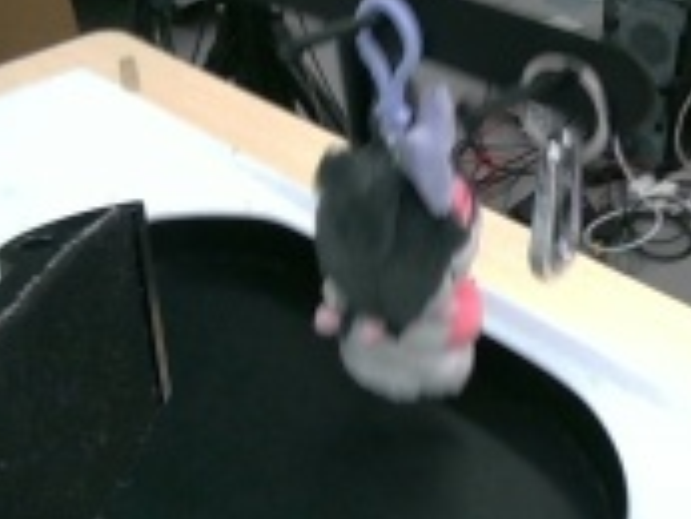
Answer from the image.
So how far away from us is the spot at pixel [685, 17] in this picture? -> 1408 millimetres
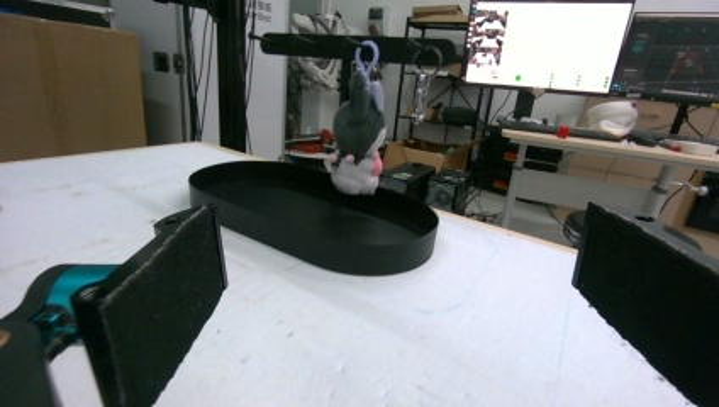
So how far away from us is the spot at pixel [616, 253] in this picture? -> 80 millimetres
